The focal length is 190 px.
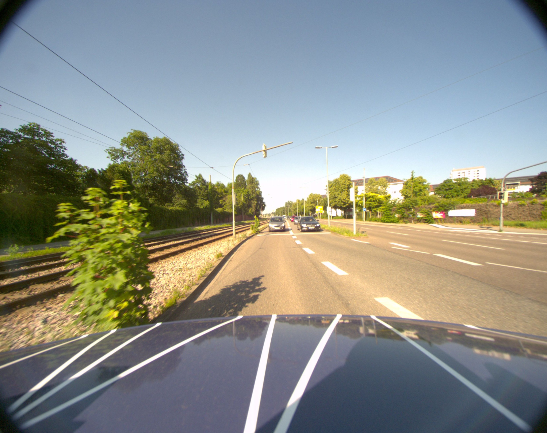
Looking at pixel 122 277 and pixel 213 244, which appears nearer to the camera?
pixel 122 277

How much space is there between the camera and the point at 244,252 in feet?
29.4

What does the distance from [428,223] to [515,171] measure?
39.3ft

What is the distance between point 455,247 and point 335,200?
58630mm

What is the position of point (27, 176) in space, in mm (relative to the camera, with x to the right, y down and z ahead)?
(-18895, -3230, 14679)

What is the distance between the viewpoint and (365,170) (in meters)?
39.1

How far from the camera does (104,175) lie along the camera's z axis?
1670 cm

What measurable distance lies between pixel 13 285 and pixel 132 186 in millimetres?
16960

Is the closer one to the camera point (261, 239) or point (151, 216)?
point (261, 239)

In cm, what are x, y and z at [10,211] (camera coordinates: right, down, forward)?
(-1481, -39, 1076)

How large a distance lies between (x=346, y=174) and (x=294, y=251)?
210ft

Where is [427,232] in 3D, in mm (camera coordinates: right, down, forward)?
(12941, 1196, 16231)

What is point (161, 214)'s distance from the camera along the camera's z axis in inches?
943

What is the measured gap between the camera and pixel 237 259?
7589mm

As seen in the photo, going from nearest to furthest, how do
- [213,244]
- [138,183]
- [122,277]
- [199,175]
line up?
[122,277] → [213,244] → [138,183] → [199,175]

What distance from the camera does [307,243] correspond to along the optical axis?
11321 millimetres

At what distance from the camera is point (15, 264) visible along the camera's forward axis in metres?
7.21

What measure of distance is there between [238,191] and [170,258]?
73121 mm

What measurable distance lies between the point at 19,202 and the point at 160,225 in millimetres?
12945

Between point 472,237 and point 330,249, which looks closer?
point 330,249

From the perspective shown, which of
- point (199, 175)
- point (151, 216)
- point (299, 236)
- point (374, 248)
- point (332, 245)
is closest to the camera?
point (374, 248)

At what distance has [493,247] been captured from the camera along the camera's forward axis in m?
8.87

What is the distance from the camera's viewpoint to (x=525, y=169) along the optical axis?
1353cm
